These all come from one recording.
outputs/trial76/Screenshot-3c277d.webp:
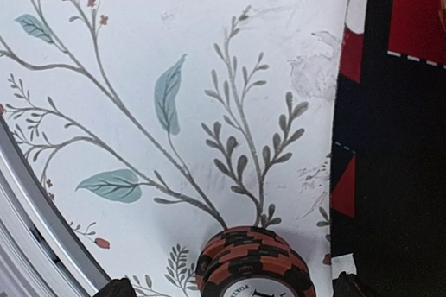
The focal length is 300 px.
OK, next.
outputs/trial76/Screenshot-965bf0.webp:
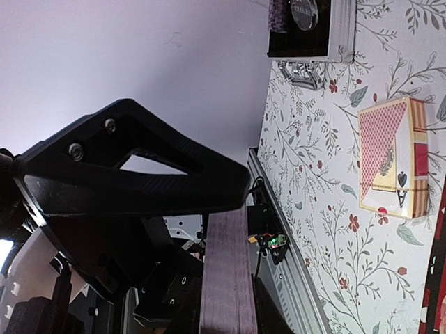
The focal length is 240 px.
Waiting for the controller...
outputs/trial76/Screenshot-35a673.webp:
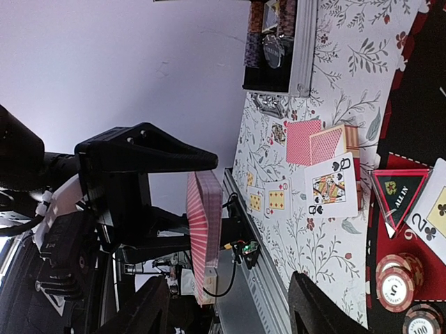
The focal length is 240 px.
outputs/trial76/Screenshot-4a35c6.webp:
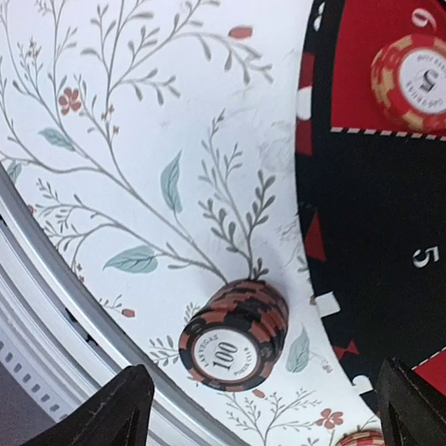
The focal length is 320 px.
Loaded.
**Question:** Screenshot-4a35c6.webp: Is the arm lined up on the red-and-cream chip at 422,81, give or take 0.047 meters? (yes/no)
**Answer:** no

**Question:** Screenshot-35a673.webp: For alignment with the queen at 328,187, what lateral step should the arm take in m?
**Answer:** 0.112 meters to the right, roughly.

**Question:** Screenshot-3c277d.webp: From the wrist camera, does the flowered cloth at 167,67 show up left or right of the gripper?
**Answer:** The answer is left.

